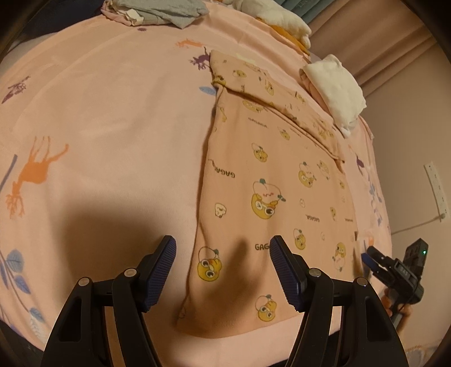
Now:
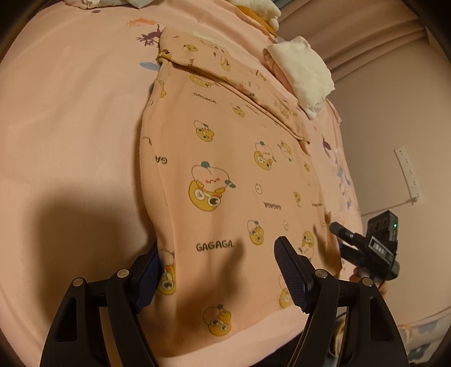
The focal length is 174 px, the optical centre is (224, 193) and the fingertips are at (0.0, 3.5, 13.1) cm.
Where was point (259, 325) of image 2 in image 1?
[295, 318]
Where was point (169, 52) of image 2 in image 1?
[223, 78]
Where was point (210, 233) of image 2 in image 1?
[265, 236]
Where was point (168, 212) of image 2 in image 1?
[234, 217]
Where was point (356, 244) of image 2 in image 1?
[385, 265]
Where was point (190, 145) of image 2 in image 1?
[250, 165]
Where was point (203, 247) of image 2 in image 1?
[260, 247]
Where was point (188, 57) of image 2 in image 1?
[239, 83]
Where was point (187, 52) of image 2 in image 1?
[237, 78]
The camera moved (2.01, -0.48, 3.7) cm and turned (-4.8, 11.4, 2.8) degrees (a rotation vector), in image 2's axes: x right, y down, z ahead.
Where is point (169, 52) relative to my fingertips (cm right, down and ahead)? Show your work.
In image 1: (223, 78)
Lens distortion: too large to triangulate
Estimated depth ~ 16.9 cm
Right of the camera ~ -7.5 cm
Down from the camera ~ -19.1 cm
Offset = (right, down, depth) - fingertips = (-7.5, -19.1, 16.9) - (0.0, 3.5, 13.1) = (-7.5, -22.6, 3.8) cm
Is that point where the fingertips would close? no
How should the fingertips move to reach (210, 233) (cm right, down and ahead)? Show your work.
In image 1: (265, 236)
Lens distortion: too large to triangulate
Estimated depth ~ 13.4 cm
Right of the camera = (x - centre x) * depth / focal length = (210 - 224) * 13.4 / 174 = -1.1 cm
Down from the camera = (y - centre y) * depth / focal length = (233 - 193) * 13.4 / 174 = 3.1 cm
Offset = (right, down, depth) - fingertips = (-1.1, 3.1, 13.4) - (0.0, 3.5, 13.1) = (-1.1, -0.4, 0.3) cm
Is that point where the fingertips would close? yes
